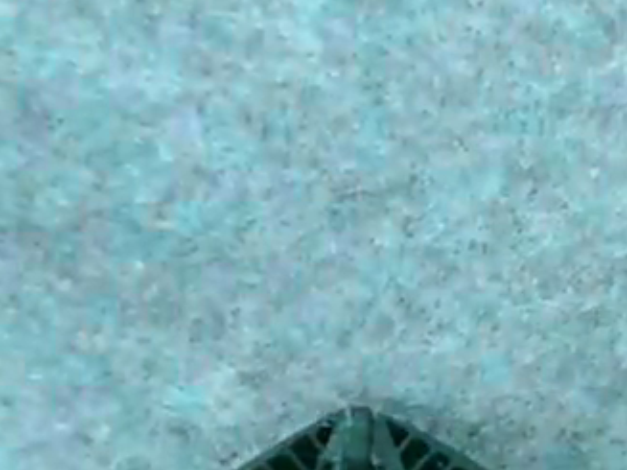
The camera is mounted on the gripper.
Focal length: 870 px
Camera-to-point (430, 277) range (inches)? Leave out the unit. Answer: 4.8
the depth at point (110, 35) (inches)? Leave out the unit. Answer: 4.9
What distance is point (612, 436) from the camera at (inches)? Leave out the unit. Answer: 4.8
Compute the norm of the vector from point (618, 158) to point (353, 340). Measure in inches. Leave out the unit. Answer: 1.8
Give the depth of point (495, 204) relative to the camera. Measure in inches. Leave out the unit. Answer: 4.9
